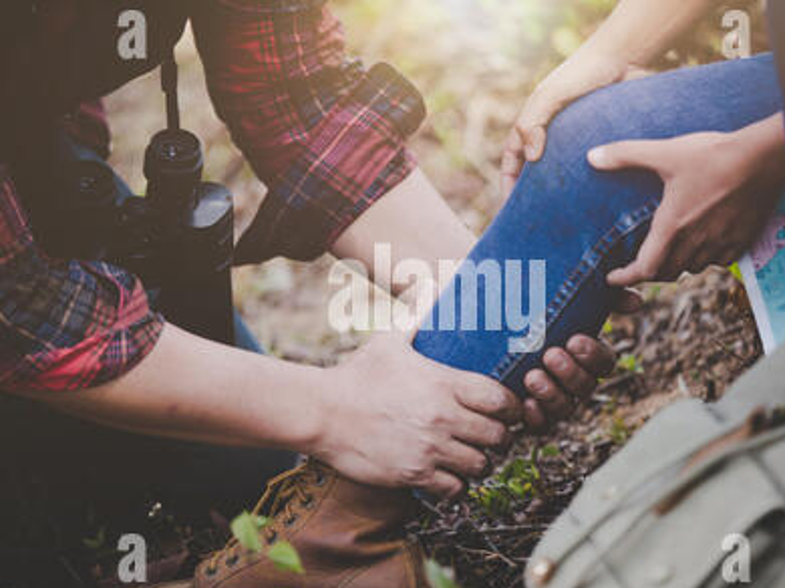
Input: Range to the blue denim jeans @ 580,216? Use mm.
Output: 885
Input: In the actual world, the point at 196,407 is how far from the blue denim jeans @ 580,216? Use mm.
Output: 329
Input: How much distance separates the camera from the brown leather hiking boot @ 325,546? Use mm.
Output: 931
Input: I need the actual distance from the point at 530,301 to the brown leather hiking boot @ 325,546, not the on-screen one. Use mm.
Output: 258
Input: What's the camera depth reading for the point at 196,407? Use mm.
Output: 887
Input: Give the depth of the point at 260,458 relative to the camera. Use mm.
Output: 1147
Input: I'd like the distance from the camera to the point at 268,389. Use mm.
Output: 905
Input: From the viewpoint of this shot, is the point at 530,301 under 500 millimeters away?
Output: No.
